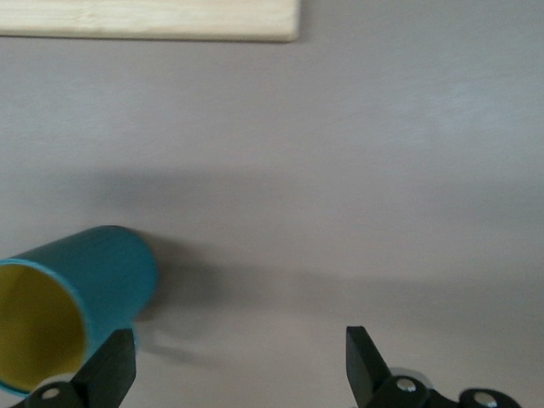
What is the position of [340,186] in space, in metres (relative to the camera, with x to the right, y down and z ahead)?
(0.048, -0.012, 0.255)

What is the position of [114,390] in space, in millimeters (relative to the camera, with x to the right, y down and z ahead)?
(-57, 68, 129)

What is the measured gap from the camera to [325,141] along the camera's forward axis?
0.825ft

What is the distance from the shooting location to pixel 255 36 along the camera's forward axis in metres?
0.236

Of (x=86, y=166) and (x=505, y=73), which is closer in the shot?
(x=505, y=73)

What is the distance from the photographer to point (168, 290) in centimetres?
27.5

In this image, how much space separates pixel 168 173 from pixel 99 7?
11.9 centimetres

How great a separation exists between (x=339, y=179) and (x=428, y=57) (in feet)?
0.324

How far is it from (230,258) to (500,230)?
0.630ft

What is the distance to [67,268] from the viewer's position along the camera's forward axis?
0.625ft

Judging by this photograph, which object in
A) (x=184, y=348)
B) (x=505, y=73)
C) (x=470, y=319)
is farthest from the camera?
(x=184, y=348)

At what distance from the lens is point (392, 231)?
0.257 meters

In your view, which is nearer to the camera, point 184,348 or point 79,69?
point 79,69

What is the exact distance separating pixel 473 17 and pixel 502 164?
9.8cm

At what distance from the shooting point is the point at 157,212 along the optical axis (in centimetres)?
26.8

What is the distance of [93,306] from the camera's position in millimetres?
190

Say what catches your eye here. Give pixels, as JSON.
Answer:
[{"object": "cup", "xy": [54, 314]}]

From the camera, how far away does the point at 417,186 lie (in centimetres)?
25.1
